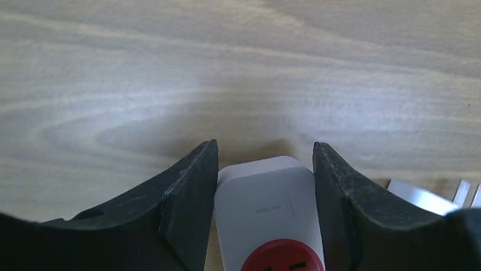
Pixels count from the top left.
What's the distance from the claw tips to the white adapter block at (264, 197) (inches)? 1
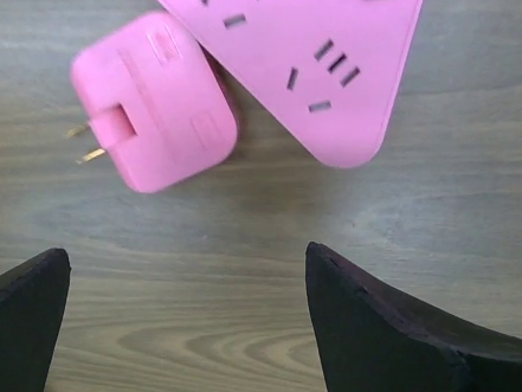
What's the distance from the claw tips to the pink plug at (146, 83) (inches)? 3
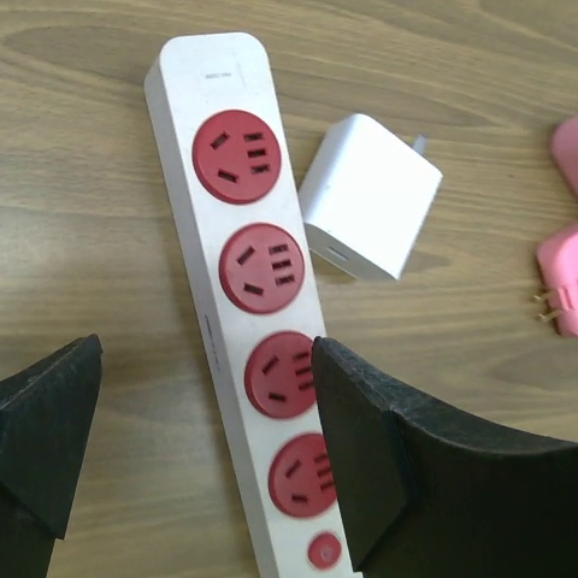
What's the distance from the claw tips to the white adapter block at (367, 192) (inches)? 4
